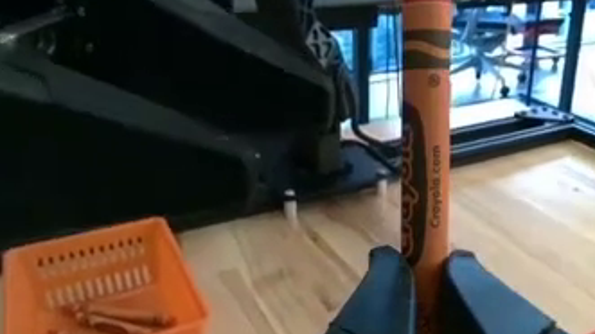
Input: checking depth order, the surface at (488, 72) or the surface at (189, 90) nearer the camera?
Output: surface at (189, 90)
Input: I'd like the distance from the camera to the surface at (135, 307). Report lengths in inches. Digits only.
Output: 18.4
Input: How far is the surface at (464, 142) beyond the surface at (450, 315) as seen from the camera? Report lengths in inches. Digits only.
Output: 25.5
Input: Depth to the surface at (108, 295), please. Report lengths in inches. Digits only.
Output: 19.0
Input: From the camera, how far is the surface at (403, 2)? Report lengths in inches. Digits only.
Output: 3.8
Input: Quick check: how far is the surface at (135, 307) from the surface at (450, 315)? Report lengths in inches. Digits only.
Output: 16.5
